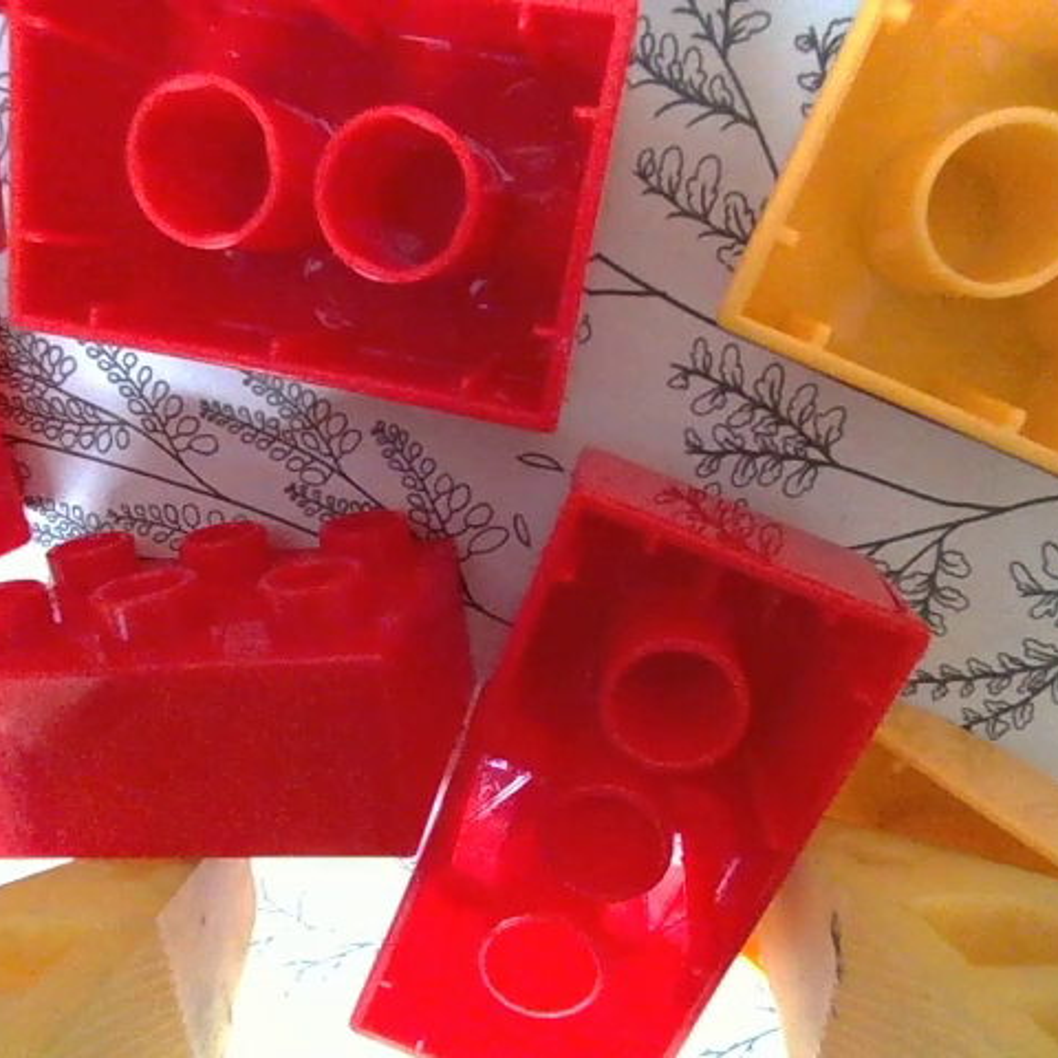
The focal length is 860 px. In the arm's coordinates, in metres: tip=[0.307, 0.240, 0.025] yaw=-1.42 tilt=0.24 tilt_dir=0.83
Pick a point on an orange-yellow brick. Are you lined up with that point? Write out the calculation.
Orange-yellow brick: at (1017, 245)
Where the gripper would land: (504, 856)
Error right in the picture ≈ 0.042 m
Error up in the picture ≈ 0.061 m
Picture right, in the arm's axes = (cos(yaw), sin(yaw)) = (cos(-1.42), sin(-1.42)) = (0.150, -0.989)
Picture up, in the arm's axes = (-sin(yaw), cos(yaw)) = (0.989, 0.150)
Move = error right × picture right + error up × picture up = 0.042 × (0.150, -0.989) + 0.061 × (0.989, 0.150) = (0.067, -0.032) m
New position = tip + move = (0.307, 0.240) + (0.067, -0.032) = (0.374, 0.208) m
Distance to move = √(0.067² + (-0.032)²) = 0.074 m
Lined up (within 0.02 m)? 0.074 ≥ 0.02, so no
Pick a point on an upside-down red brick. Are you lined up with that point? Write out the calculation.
Upside-down red brick: at (653, 805)
Where the gripper would land: (504, 856)
Error right in the picture ≈ 0.015 m
Error up in the picture ≈ 0.013 m
Picture right, in the arm's axes = (cos(yaw), sin(yaw)) = (cos(-1.42), sin(-1.42)) = (0.150, -0.989)
Picture up, in the arm's axes = (-sin(yaw), cos(yaw)) = (0.989, 0.150)
Move = error right × picture right + error up × picture up = 0.015 × (0.150, -0.989) + 0.013 × (0.989, 0.150) = (0.015, -0.013) m
New position = tip + move = (0.307, 0.240) + (0.015, -0.013) = (0.322, 0.227) m
Distance to move = √(0.015² + (-0.013)²) = 0.01985 m
Lined up (within 0.02 m)? 0.01985 < 0.02, so yes
